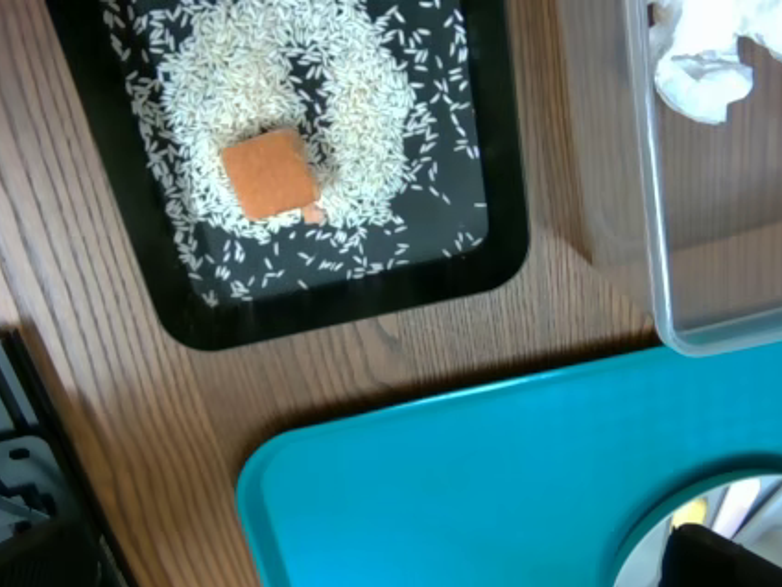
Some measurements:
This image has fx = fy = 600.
Is the orange cube seen at (264, 163) narrow enough for the robot's fingers, which open to 0.02 metres?
No
Ignoring horizontal offset, is the orange cube seen at (264, 163) down or up from the black tray seen at (213, 329) in the frame?
Up
